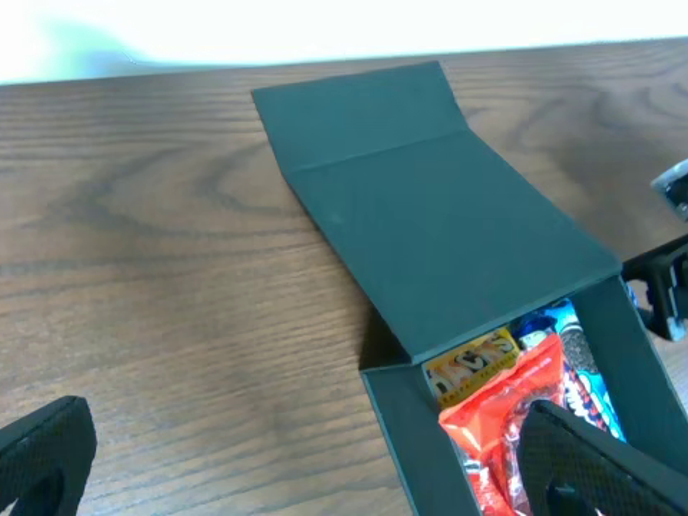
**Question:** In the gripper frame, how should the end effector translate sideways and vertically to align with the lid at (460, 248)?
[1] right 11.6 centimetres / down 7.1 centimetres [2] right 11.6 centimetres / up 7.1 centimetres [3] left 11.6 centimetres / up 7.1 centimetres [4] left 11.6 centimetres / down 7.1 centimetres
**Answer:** [1]

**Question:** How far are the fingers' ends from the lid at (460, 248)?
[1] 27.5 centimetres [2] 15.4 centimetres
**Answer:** [1]

